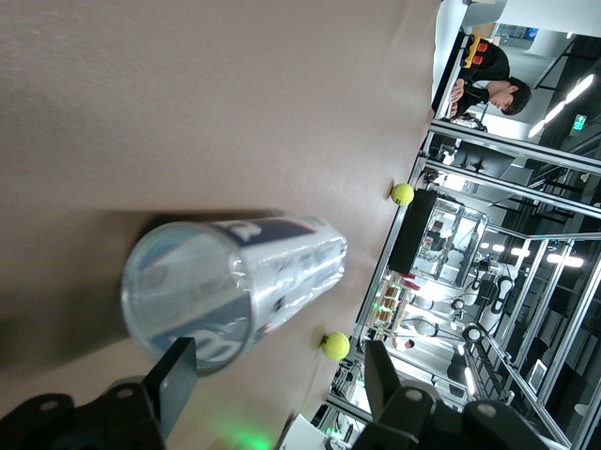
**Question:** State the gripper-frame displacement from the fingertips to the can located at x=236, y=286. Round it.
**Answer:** left 2 centimetres / up 3 centimetres / forward 3 centimetres

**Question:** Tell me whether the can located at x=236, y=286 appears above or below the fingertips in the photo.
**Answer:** above

